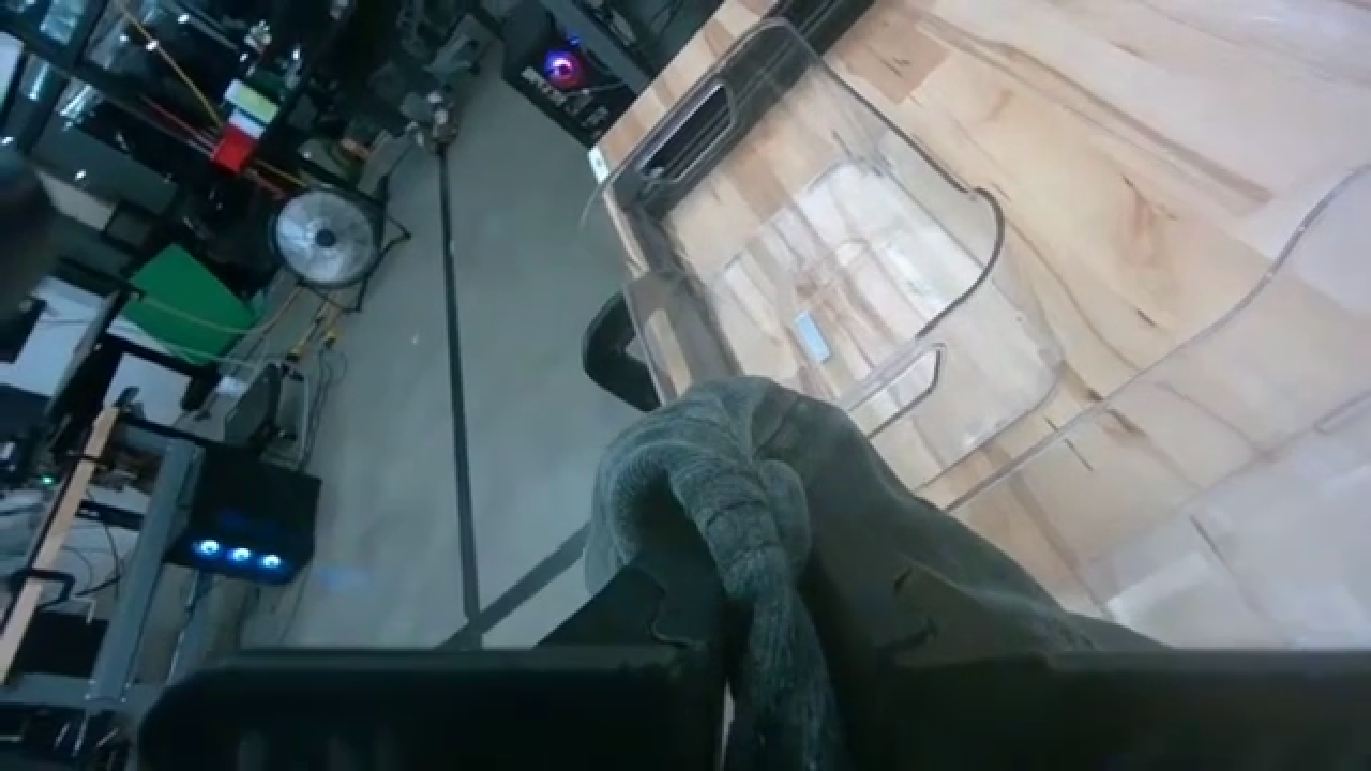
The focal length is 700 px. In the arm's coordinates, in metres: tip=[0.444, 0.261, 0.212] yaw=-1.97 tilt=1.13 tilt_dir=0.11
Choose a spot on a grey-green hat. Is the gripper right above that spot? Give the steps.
Grey-green hat: at (836, 568)
Where the gripper would land: (1179, 679)
Offset right in the picture: about 0.025 m (measured parallel to the ground, though from here the point appears left of the landing spot)
Offset up in the picture: about -0.019 m (measured parallel to the ground, though from here the point appears above the landing spot)
Picture right, in the arm's axes = (cos(yaw), sin(yaw)) = (cos(-1.97), sin(-1.97)) = (-0.389, -0.921)
Picture up, in the arm's axes = (-sin(yaw), cos(yaw)) = (0.921, -0.389)
Move = offset right * picture right + offset up * picture up = 0.025 * (-0.389, -0.921) + (-0.019) * (0.921, -0.389) = (-0.027, -0.016) m
Goal = tip + move = (0.444, 0.261) + (-0.027, -0.016) = (0.417, 0.245) m
Distance to move = sqrt((-0.027)^2 + (-0.016)^2) = 0.031 m
Lined up (within 0.02 m)? 0.031 >= 0.02, so no
